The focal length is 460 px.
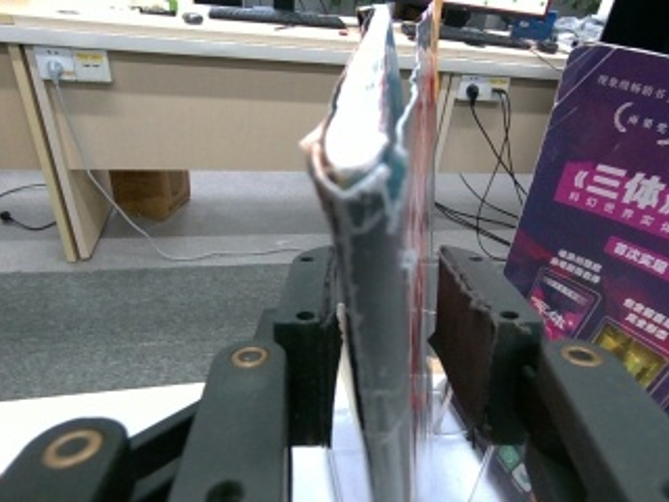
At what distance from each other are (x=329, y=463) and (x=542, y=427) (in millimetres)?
268

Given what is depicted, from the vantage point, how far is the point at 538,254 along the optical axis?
272 millimetres

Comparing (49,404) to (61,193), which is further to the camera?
(61,193)

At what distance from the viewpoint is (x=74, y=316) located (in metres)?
1.321

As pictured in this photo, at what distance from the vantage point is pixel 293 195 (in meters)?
2.115

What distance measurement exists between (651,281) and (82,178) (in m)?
1.608

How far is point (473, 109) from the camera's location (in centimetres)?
148.7

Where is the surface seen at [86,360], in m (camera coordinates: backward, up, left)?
(-1.195, -0.285, 0.642)

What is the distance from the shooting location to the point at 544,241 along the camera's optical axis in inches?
10.46

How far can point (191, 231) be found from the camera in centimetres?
176.2

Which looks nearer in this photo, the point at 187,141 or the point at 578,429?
the point at 578,429

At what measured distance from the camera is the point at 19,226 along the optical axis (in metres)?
1.666

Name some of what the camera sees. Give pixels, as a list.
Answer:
- magazine (379,260)

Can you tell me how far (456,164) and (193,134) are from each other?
35.23 inches

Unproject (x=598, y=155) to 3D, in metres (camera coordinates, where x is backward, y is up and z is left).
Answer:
(-0.225, 0.048, -0.134)

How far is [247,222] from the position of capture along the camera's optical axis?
1868mm

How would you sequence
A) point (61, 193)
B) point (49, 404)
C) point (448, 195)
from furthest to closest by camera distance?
point (448, 195), point (61, 193), point (49, 404)

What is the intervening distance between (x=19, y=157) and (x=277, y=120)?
74.6cm
